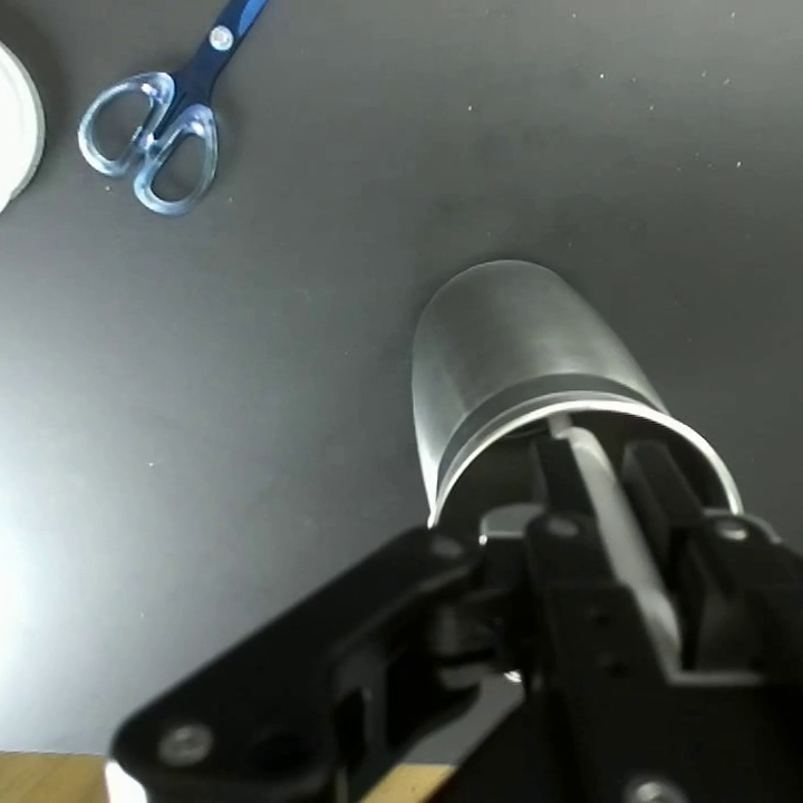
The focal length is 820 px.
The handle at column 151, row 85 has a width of 3.2 centimeters.
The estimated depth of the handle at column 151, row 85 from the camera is 38.6 centimeters.
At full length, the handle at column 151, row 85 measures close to 5.2 centimeters.
